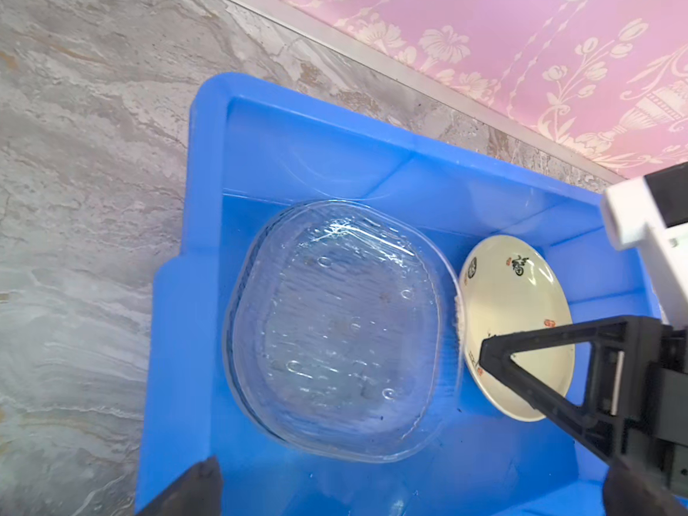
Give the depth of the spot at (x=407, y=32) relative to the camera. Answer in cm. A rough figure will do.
36 cm
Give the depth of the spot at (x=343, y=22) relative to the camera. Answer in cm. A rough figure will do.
36 cm
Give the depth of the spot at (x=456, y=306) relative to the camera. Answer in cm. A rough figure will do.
30 cm
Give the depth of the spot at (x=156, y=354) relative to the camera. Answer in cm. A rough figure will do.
14 cm
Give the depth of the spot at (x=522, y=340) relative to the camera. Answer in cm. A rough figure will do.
20 cm
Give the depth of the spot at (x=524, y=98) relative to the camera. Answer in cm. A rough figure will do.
42 cm
